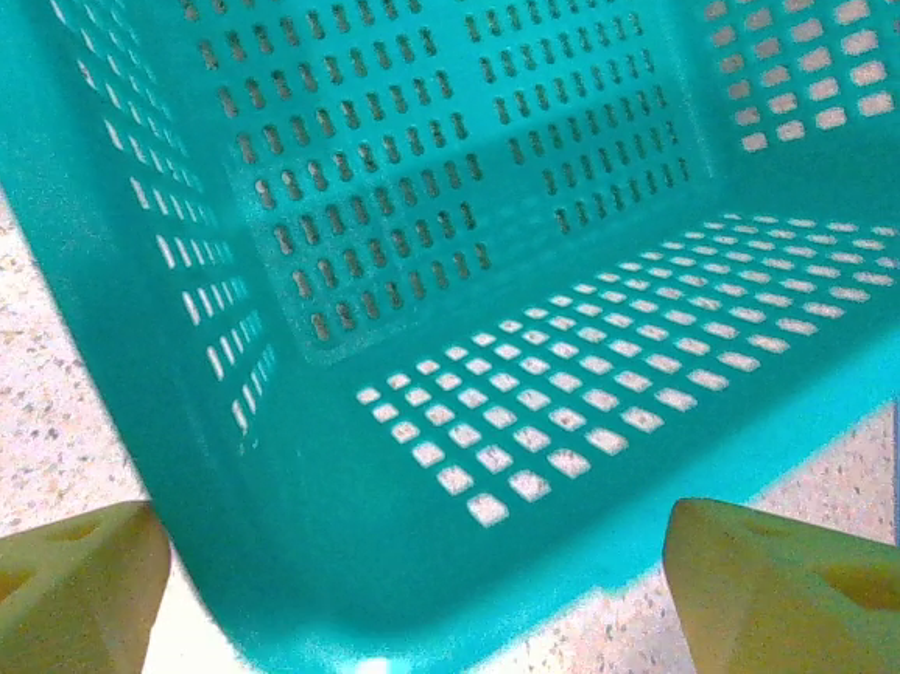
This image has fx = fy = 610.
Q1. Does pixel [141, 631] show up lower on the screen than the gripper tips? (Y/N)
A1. Y

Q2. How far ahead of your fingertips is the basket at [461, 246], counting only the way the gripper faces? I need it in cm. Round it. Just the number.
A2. 14

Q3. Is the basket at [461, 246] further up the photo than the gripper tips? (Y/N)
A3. Y

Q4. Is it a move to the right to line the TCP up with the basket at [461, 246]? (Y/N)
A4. Y

